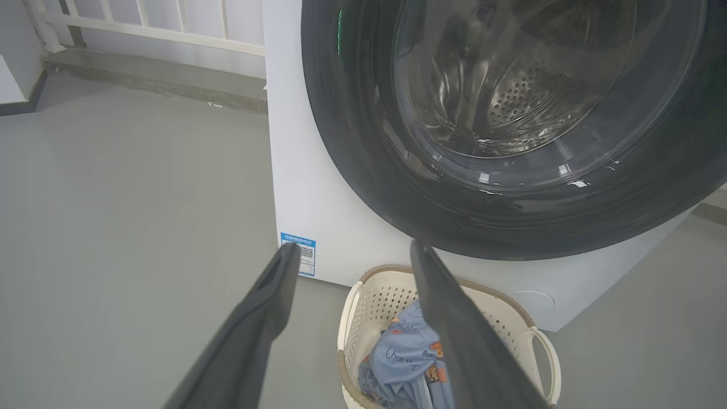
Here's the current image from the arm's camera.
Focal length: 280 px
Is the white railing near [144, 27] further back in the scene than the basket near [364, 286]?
yes
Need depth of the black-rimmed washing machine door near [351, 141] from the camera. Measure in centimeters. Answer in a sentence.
Looking through the camera, the black-rimmed washing machine door near [351, 141] is about 34.0 cm away.
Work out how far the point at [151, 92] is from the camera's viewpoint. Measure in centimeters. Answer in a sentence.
From the lens, the point at [151, 92] is about 118.0 cm away.
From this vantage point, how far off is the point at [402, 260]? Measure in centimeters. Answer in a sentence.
The depth of the point at [402, 260] is 49.1 cm.
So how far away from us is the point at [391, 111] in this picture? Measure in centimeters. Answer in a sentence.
The depth at the point at [391, 111] is 34.2 cm.
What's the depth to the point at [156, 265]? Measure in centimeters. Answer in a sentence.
As far as I can tell, the point at [156, 265] is 56.0 cm from the camera.
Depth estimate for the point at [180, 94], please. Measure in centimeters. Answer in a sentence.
The point at [180, 94] appears at a camera distance of 115.9 cm.
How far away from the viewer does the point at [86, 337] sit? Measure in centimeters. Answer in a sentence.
From where the picture was taken, the point at [86, 337] is about 43.5 cm away.
